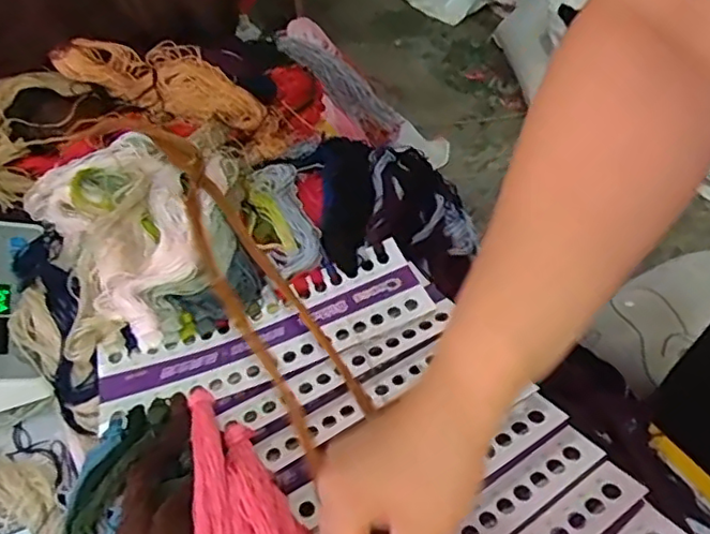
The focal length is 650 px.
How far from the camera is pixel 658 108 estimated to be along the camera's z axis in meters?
0.296

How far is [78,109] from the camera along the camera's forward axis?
61.9cm

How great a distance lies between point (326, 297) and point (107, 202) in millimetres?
210

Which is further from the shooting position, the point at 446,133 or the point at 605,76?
the point at 446,133

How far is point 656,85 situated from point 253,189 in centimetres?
37.0

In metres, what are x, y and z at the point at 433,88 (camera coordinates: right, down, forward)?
(0.223, -0.510, 1.826)

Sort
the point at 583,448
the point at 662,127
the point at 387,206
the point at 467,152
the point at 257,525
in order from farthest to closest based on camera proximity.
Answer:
the point at 467,152, the point at 387,206, the point at 583,448, the point at 257,525, the point at 662,127

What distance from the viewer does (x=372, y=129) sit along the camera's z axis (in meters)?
1.634

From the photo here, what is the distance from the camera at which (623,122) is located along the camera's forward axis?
0.300 meters

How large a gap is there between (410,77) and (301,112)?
1.181 meters

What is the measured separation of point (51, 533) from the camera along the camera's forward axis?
1.421 feet

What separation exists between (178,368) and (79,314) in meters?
0.086

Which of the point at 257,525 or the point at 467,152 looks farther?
the point at 467,152

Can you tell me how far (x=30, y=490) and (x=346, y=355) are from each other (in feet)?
0.782

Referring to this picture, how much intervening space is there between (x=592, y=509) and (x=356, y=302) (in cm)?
20.6

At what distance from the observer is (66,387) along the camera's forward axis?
0.474 meters

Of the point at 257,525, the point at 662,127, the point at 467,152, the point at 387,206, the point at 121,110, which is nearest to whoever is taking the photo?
the point at 662,127

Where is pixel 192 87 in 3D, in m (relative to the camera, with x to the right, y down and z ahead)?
(-0.168, -0.186, 0.664)

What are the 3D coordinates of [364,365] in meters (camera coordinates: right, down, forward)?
(0.007, 0.066, 0.444)

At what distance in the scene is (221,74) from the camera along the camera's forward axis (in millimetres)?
679

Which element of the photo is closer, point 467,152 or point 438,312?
point 438,312

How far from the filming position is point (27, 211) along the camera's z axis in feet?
1.983

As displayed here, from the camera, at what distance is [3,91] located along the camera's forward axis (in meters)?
0.613
